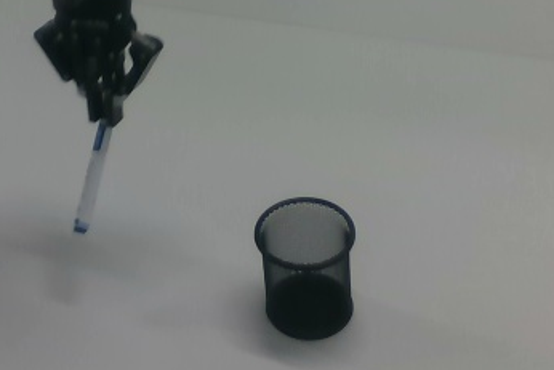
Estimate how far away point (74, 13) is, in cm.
87.1
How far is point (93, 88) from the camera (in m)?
0.948
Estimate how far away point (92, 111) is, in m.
0.954
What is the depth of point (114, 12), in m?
0.876
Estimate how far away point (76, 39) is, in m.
0.908
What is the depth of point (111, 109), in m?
0.943
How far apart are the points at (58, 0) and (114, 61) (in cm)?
8.8
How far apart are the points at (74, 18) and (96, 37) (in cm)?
3.3
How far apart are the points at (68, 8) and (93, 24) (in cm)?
3.9
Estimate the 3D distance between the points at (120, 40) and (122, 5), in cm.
3.5
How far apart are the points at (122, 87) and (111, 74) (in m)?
0.016
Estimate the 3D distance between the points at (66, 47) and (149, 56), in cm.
10.5
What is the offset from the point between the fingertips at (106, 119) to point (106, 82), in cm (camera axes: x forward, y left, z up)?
-4.0, -0.2, 3.8
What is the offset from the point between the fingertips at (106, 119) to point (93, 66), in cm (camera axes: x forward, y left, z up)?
-1.4, 1.2, 5.3
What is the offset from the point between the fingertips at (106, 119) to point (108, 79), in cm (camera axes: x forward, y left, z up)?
-4.2, -0.3, 4.1
